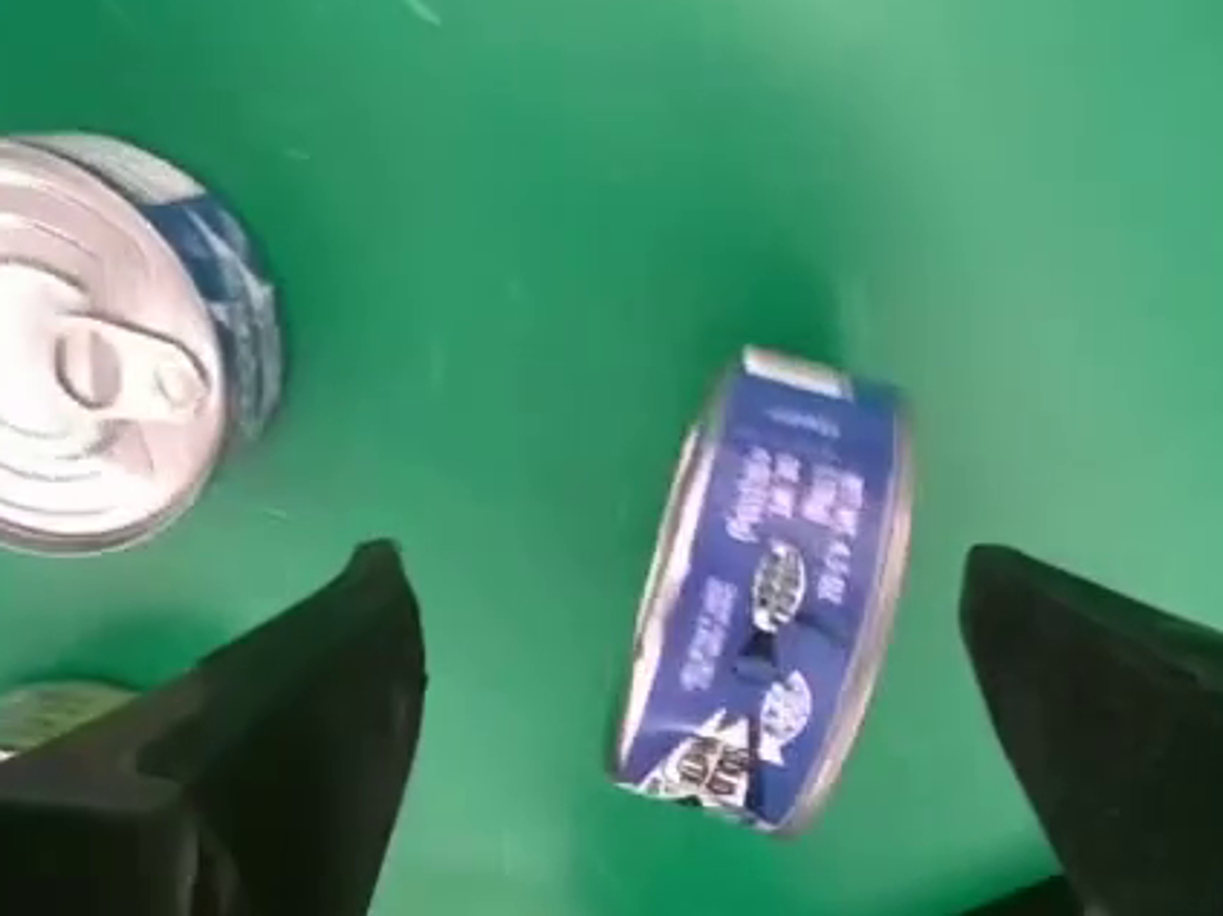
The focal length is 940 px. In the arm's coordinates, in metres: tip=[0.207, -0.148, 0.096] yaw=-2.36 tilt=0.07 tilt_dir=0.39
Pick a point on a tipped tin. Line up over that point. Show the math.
Tipped tin: at (761, 590)
Spot straight below the gripper: (714, 550)
Offset right in the image ≈ 0.006 m
Offset up in the image ≈ -0.004 m
Image right, in the arm's axes = (cos(yaw), sin(yaw)) = (cos(-2.36), sin(-2.36)) = (-0.710, -0.704)
Image up, in the arm's axes = (-sin(yaw), cos(yaw)) = (0.704, -0.710)
Move = offset right · image right + offset up · image up = 0.006 · (-0.710, -0.704) + (-0.004) · (0.704, -0.710) = (-0.007, -0.001) m
Goal = tip + move = (0.207, -0.148) + (-0.007, -0.001) = (0.200, -0.149) m
Length of the move = √((-0.007)² + (-0.001)²) = 0.007 m
Already lined up (within 0.02 m)? 0.007 < 0.02, so yes
